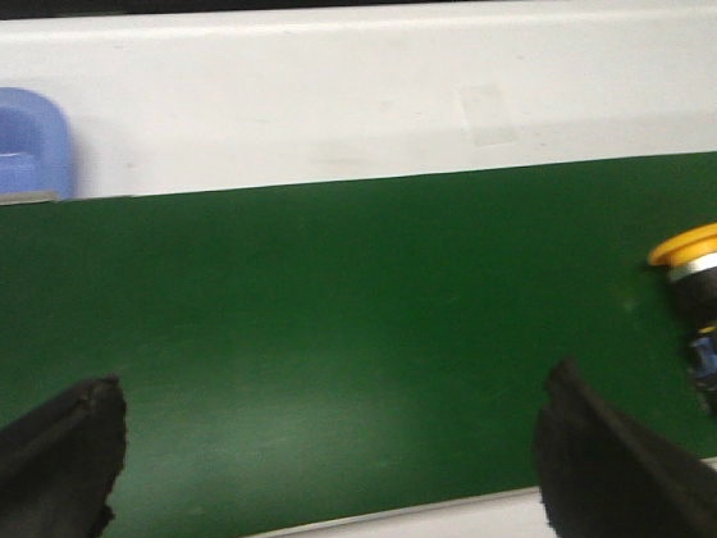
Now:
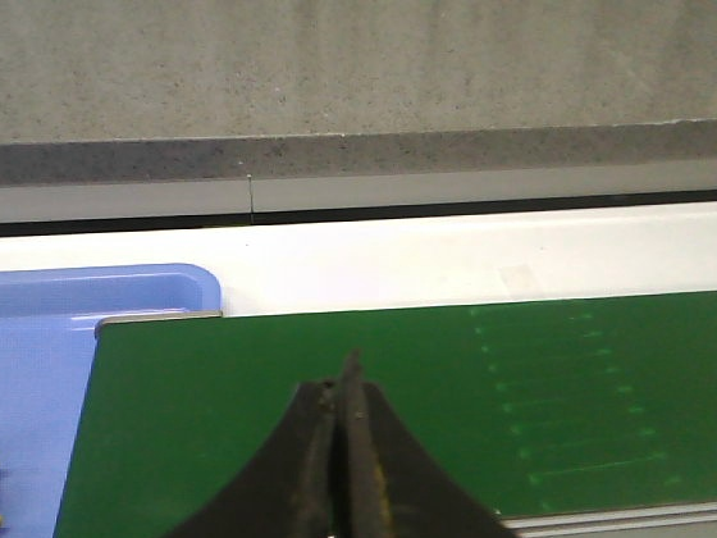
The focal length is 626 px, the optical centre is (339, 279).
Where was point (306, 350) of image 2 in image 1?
[184, 251]
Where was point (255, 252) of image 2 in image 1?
[128, 62]
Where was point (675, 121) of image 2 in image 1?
out of view
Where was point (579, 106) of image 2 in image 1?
out of view
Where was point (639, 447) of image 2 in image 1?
[614, 385]
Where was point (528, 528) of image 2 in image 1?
[465, 495]
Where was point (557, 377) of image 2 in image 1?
[522, 284]
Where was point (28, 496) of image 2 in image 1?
out of view
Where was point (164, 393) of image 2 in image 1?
out of view
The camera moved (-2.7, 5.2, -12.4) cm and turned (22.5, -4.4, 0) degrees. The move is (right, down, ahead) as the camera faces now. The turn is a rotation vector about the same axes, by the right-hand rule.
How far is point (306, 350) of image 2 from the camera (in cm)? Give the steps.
Same point in image 1: (184, 251)
Lens distortion: small
With the camera's turn undone = (184, 251) rotated by (-22.5, 4.4, 0) degrees = (227, 505)
Shift in y = 505 - 350 = 155 px
Pixels from centre = 505 - 279 = 226 px
Depth = (focal length * move down - pixels from centre * move ahead) / shift = (626 * 5.2 - 226 * (-12.4)) / 155 = (3255.2 - (-2802.4)) / 155 = 6057.6 / 155 = 39.1 cm
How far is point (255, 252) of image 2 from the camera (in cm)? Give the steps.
Same point in image 1: (128, 62)
Lens distortion: small
With the camera's turn undone = (128, 62) rotated by (-22.5, 4.4, 0) degrees = (190, 318)
Shift in y = 318 - 252 = 66 px
Pixels from centre = 318 - 279 = 39 px
Depth = (focal length * move down - pixels from centre * move ahead) / shift = (626 * 5.2 - 39 * (-12.4)) / 66 = (3255.2 - (-483.6)) / 66 = 3738.8 / 66 = 56.6 cm
